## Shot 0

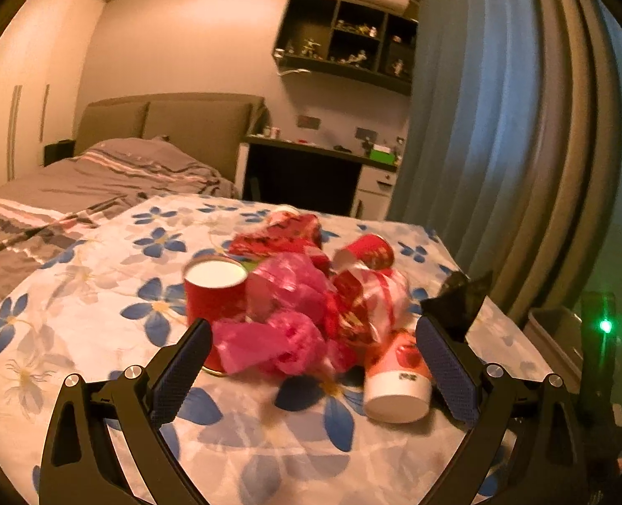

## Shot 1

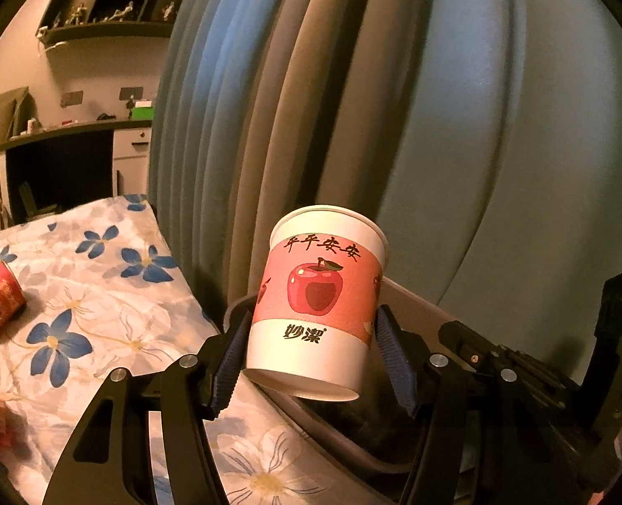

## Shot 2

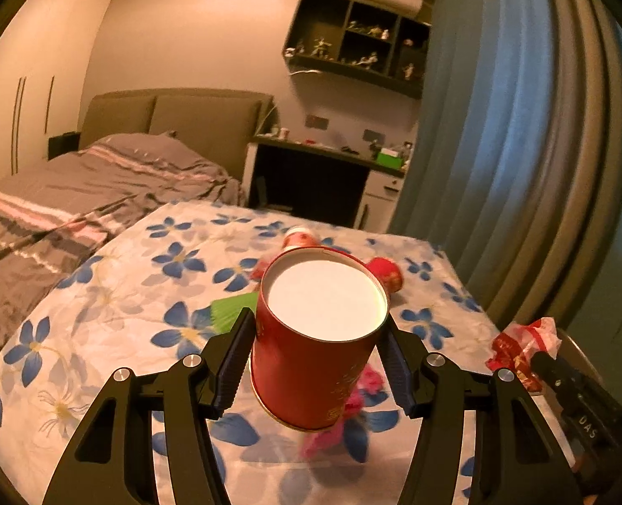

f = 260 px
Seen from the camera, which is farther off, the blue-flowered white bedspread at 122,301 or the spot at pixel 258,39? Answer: The spot at pixel 258,39
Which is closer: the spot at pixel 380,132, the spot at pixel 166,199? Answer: The spot at pixel 166,199
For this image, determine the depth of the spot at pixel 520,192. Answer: 508 millimeters
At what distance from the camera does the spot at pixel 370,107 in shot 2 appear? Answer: 1711 millimeters
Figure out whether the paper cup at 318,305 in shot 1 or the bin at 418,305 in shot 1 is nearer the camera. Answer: The paper cup
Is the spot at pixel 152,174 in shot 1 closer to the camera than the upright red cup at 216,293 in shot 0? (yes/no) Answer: No
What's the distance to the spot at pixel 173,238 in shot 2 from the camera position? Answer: 459 millimeters
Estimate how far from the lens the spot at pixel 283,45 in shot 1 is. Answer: 291 millimeters
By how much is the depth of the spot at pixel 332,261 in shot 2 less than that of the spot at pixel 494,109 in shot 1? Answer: 83 millimeters
